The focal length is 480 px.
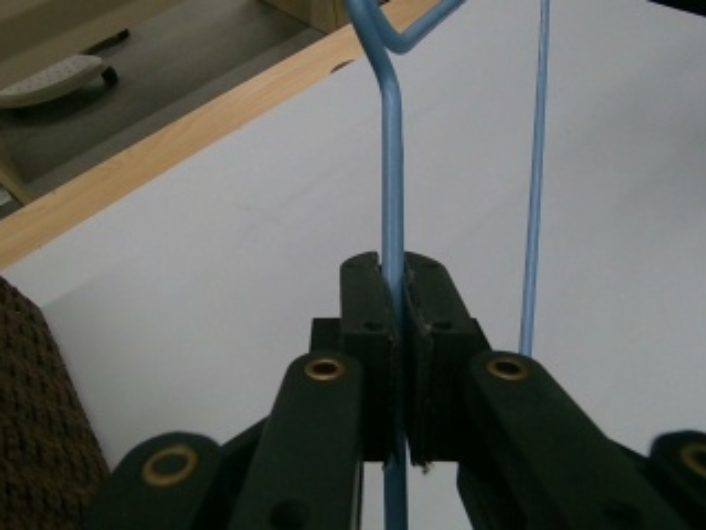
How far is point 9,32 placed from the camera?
109.5cm

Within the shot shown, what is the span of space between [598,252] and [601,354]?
0.240ft

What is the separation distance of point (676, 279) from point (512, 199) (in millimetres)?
113

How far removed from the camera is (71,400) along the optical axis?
0.28 m

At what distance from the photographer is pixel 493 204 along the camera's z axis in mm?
350

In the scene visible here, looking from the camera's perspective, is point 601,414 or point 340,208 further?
point 340,208

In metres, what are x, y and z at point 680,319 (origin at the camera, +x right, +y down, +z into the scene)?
(0.189, 0.031, 0.280)

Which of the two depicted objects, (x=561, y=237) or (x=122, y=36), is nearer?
(x=561, y=237)

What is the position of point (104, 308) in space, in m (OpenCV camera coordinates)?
(-0.182, 0.032, 0.345)

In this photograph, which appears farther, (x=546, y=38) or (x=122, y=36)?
(x=122, y=36)

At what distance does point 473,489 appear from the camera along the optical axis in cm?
7.4

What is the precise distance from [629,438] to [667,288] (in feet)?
0.33

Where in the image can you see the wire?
(393,166)

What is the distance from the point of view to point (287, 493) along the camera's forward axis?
0.05 metres

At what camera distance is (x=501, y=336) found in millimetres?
289

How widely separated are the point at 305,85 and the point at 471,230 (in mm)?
265

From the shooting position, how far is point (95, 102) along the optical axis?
1609 mm

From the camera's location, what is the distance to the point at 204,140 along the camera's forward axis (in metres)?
0.48
